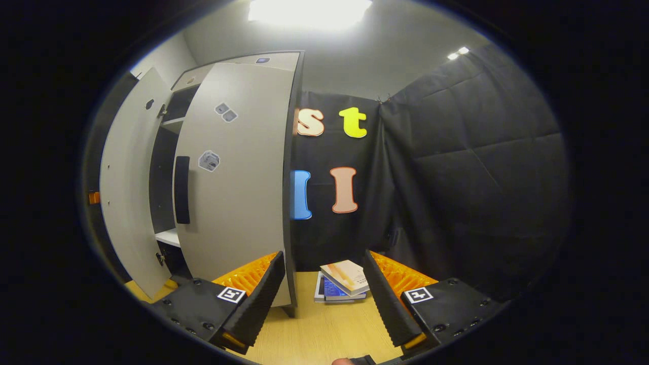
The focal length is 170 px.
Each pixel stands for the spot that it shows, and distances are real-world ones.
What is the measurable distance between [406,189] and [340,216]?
439 mm

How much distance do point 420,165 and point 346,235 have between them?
654 millimetres

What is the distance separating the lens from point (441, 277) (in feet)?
1.763

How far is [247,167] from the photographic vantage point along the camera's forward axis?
0.330 metres

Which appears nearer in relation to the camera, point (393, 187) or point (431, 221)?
point (431, 221)

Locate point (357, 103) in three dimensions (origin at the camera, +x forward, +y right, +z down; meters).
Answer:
(1.059, 0.236, -0.709)

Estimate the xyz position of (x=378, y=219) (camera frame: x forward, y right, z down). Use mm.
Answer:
(1015, 350, 248)

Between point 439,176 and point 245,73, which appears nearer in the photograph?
point 245,73

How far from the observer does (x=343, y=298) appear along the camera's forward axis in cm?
49.1

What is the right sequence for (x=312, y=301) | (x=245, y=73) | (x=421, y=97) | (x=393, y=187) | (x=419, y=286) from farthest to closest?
(x=393, y=187)
(x=421, y=97)
(x=312, y=301)
(x=245, y=73)
(x=419, y=286)

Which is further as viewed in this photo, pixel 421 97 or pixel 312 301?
pixel 421 97

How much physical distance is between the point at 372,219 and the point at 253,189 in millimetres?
867

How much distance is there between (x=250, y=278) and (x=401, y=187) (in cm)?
98.2

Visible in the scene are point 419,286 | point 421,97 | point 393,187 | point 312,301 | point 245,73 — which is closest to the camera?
point 419,286

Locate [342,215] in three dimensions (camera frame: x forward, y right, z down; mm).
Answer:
(983, 103, 206)

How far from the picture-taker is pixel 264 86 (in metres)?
0.335

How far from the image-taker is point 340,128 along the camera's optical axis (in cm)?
100.9

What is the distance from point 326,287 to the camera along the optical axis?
22.25 inches

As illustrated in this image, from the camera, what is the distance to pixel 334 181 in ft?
3.203

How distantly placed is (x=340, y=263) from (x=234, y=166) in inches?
28.64

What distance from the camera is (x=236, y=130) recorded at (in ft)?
1.039

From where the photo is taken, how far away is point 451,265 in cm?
50.3

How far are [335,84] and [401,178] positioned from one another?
3.043 feet
